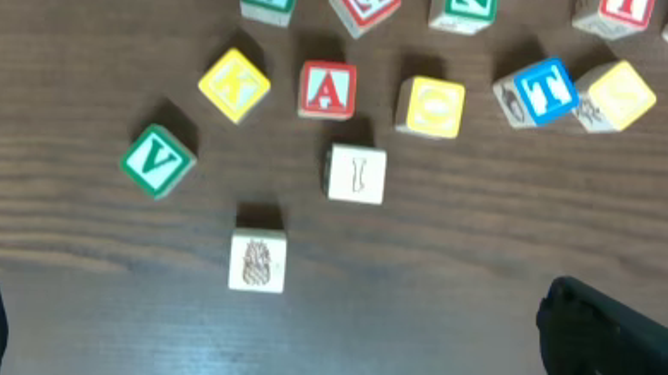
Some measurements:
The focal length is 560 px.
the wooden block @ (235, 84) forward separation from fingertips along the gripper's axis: 21.6 centimetres.
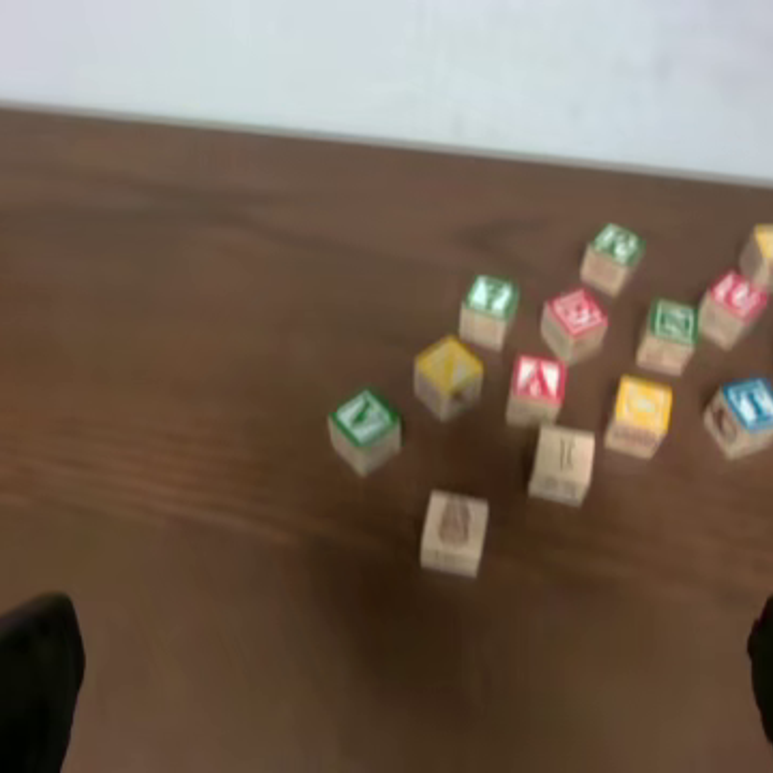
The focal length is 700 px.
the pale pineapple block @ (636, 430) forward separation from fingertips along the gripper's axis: 27.3 centimetres.
